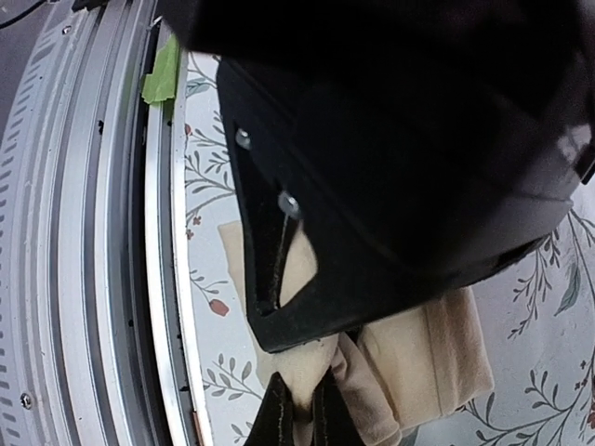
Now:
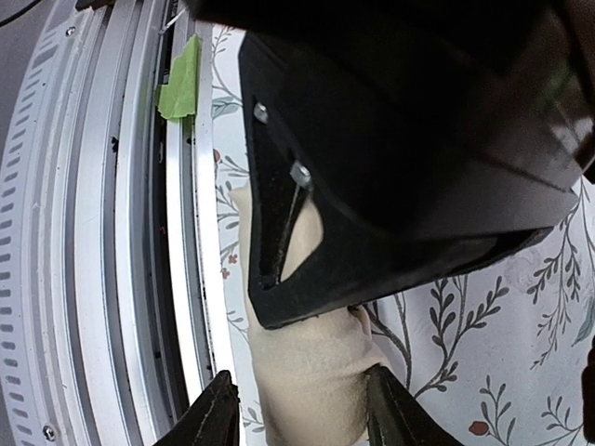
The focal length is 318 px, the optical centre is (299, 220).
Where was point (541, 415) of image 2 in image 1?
[525, 391]
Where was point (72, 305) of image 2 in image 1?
[54, 273]
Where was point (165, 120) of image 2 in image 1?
[148, 105]
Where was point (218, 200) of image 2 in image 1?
[186, 168]
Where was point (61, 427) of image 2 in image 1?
[38, 394]
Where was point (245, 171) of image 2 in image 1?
[212, 141]
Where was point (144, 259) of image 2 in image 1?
[122, 230]
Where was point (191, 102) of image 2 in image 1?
[171, 87]
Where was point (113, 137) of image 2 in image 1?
[100, 121]
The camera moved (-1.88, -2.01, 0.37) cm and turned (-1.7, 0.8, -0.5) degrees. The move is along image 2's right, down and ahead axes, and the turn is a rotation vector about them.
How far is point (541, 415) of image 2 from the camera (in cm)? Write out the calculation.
In image 1: (525, 391)
Lens distortion: too large to triangulate
Estimated depth ≈ 9.9 cm
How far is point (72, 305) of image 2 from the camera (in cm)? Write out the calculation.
In image 1: (54, 273)
Lens distortion: too large to triangulate
Estimated depth ≈ 13.0 cm
